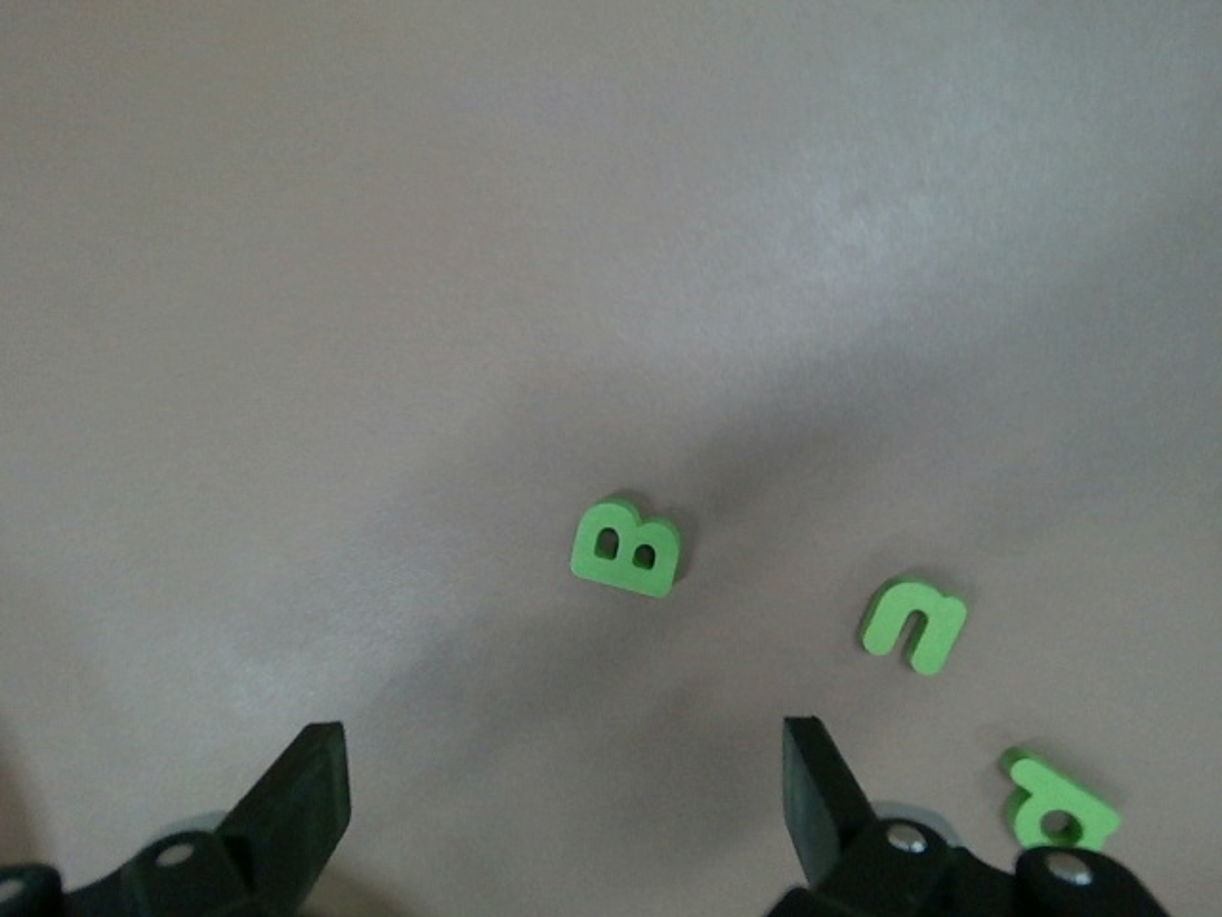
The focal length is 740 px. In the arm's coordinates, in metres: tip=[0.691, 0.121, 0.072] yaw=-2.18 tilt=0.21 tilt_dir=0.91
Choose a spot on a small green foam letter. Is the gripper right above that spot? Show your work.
Small green foam letter: at (621, 553)
Where the gripper would land: (624, 627)
Error right in the image ≈ 0.000 m
Error up in the image ≈ 0.024 m
Image right, in the arm's axes = (cos(yaw), sin(yaw)) = (cos(-2.18), sin(-2.18)) = (-0.572, -0.820)
Image up, in the arm's axes = (-sin(yaw), cos(yaw)) = (0.820, -0.572)
Move = error right · image right + error up · image up = 0.000 · (-0.572, -0.820) + 0.024 · (0.820, -0.572) = (0.020, -0.014) m
Target = tip + move = (0.691, 0.121) + (0.020, -0.014) = (0.711, 0.107) m
Length of the move = √(0.020² + (-0.014)²) = 0.024 m
Lined up (within 0.02 m)? 0.024 ≥ 0.02, so no
